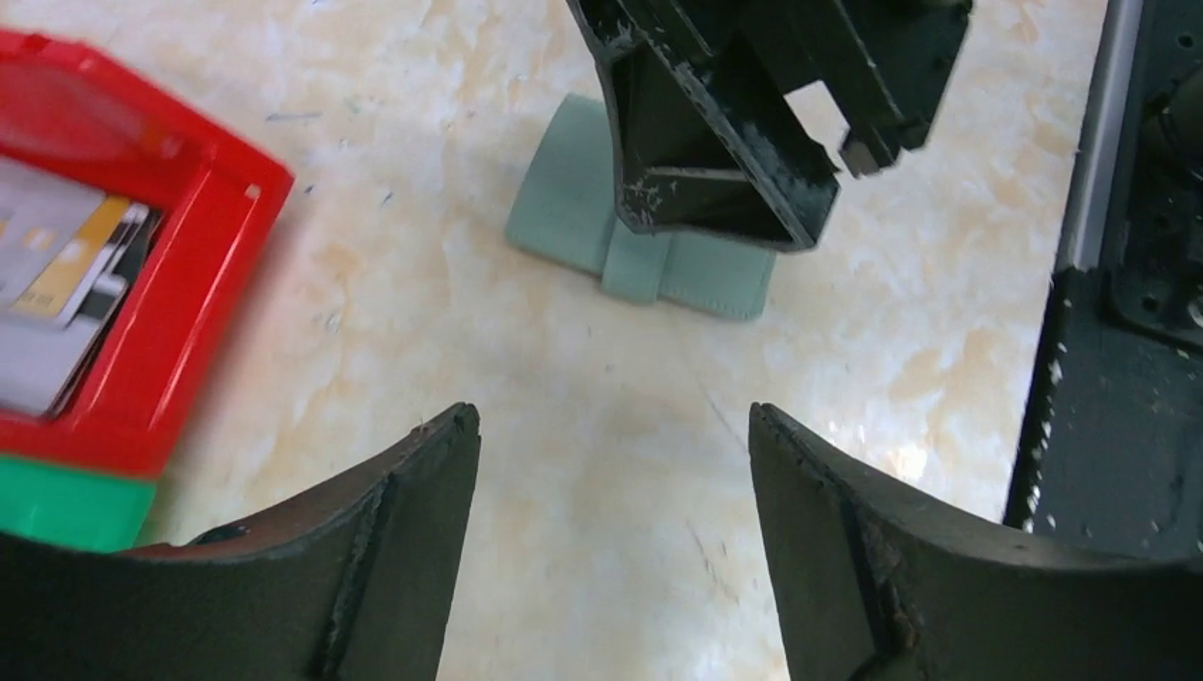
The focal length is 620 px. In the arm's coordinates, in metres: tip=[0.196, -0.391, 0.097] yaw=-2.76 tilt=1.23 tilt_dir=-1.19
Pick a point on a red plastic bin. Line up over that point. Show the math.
Red plastic bin: at (94, 124)
Spot straight below the gripper: (615, 471)
Error right in the image ~ -0.184 m
Error up in the image ~ 0.113 m
Image right, in the arm's axes = (cos(yaw), sin(yaw)) = (cos(-2.76), sin(-2.76)) = (-0.928, -0.372)
Image up, in the arm's axes = (-sin(yaw), cos(yaw)) = (0.372, -0.928)
Move = error right * image right + error up * image up = -0.184 * (-0.928, -0.372) + 0.113 * (0.372, -0.928) = (0.213, -0.036) m
Goal = tip + move = (0.196, -0.391) + (0.213, -0.036) = (0.409, -0.427) m
Distance to move = sqrt(0.213**2 + (-0.036)**2) = 0.216 m
Lined up before moving (within 0.02 m)? 0.216 >= 0.02, so no
